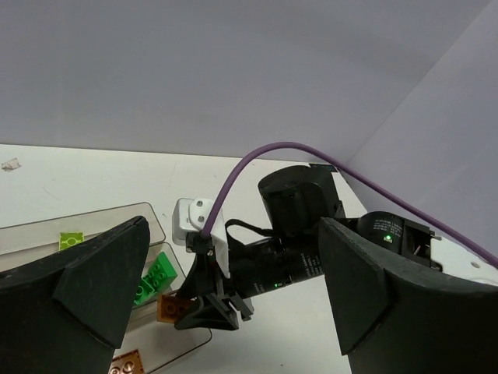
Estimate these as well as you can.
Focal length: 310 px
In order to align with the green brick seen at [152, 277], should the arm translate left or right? left
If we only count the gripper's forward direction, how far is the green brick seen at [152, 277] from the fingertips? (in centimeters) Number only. 10.5
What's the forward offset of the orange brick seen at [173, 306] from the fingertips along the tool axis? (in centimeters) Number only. 4.0
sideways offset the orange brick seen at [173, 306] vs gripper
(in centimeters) 7.7 left
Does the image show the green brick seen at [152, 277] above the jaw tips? no
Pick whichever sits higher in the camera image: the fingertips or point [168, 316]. the fingertips
